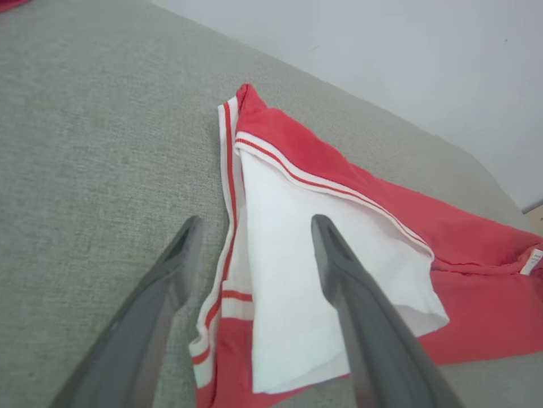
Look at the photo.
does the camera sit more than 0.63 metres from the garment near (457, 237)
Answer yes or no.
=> no
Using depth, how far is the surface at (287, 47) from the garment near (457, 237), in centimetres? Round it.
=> Around 46 centimetres.
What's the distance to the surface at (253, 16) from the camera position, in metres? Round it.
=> 0.50 metres or so.
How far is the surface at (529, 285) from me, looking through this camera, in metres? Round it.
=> It's roughly 0.31 metres from the lens.
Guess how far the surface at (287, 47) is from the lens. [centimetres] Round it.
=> Roughly 55 centimetres from the viewpoint.
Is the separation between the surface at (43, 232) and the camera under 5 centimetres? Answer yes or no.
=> no
